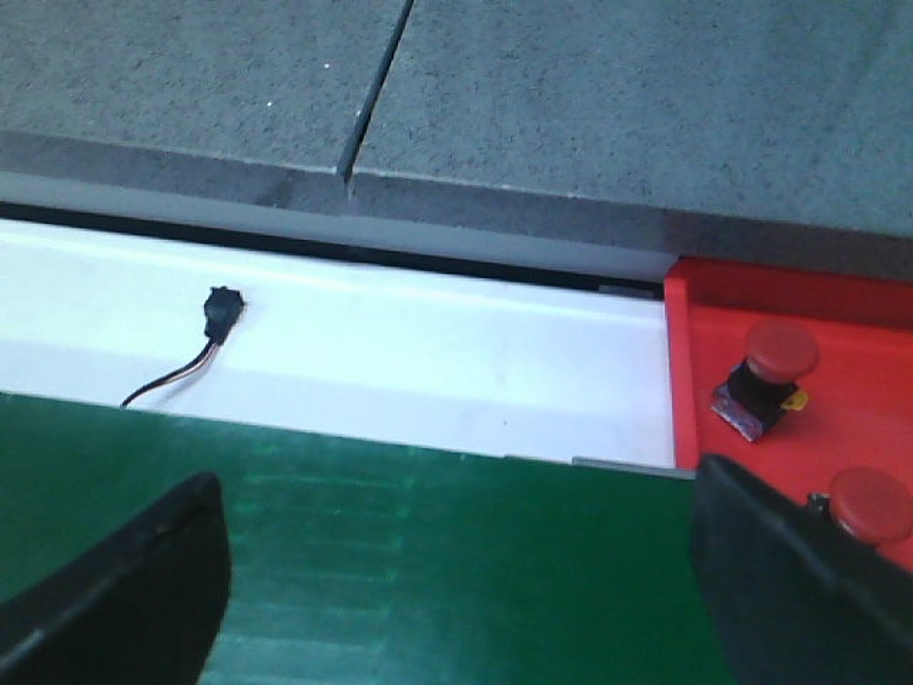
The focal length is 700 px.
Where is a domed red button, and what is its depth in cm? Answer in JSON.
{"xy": [781, 350], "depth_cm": 37.8}
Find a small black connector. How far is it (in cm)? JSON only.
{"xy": [223, 307], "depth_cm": 47.1}
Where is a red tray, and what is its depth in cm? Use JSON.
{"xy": [858, 417], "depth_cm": 44.2}
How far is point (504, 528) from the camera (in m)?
0.322
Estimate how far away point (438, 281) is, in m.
0.504
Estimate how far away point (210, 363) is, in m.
0.458
